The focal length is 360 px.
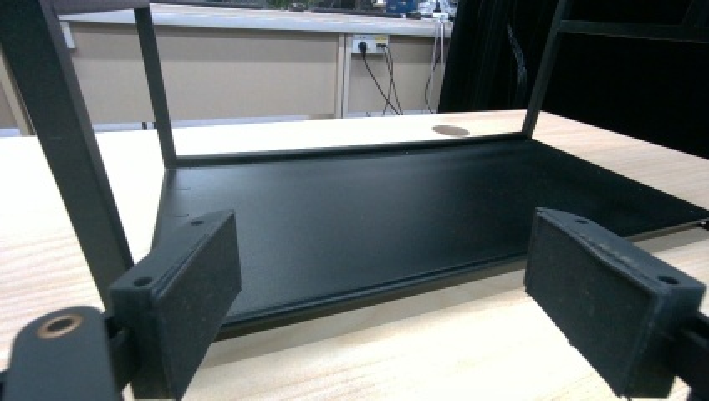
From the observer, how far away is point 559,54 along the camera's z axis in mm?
1167

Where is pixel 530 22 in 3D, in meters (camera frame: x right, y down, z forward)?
(0.572, -0.579, 1.167)

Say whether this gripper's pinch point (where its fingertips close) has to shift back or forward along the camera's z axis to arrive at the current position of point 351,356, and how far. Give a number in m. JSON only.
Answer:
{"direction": "forward", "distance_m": 0.035}

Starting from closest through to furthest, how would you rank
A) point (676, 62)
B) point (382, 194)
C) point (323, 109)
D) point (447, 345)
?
point (447, 345), point (382, 194), point (676, 62), point (323, 109)

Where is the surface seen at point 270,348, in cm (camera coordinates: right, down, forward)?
(-3.4, 6.0, 14.8)

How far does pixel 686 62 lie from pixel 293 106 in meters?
1.170

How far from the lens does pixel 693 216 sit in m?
0.260

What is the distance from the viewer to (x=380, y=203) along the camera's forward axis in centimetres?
24.3

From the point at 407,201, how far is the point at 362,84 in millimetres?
1348

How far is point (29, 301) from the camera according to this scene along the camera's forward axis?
0.529 feet

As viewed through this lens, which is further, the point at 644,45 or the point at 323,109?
the point at 323,109

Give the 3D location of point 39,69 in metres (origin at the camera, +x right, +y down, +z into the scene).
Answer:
(-0.076, -0.032, 0.087)

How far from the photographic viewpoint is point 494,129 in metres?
0.454

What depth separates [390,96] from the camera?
1583 mm

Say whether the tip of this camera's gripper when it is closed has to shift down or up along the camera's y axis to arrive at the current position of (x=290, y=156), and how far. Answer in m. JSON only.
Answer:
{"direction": "up", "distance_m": 0.043}

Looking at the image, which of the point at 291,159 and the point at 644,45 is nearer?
the point at 291,159

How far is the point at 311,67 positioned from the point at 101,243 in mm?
1368

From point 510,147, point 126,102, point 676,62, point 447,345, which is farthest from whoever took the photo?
point 126,102

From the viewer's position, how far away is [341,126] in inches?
16.30

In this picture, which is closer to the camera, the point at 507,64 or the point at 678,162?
the point at 678,162

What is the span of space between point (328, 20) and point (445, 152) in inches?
46.55

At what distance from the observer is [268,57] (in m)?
1.289

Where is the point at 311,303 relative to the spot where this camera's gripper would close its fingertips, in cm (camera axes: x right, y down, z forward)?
(-2.8, 3.8, 4.7)

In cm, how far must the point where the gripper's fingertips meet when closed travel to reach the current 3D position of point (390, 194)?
14.3

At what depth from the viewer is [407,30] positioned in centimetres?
145.3

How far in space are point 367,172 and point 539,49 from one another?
1.187 metres

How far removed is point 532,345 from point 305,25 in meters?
1.332
